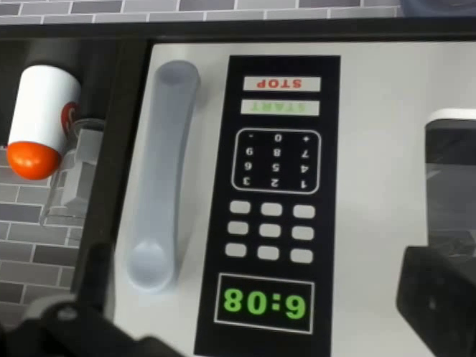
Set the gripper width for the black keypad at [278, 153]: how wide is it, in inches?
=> 1.3
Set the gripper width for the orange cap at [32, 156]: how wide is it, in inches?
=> 1.1
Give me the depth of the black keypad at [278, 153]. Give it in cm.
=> 21.8
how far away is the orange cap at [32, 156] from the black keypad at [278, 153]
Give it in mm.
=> 124
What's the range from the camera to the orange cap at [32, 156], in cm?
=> 26.7
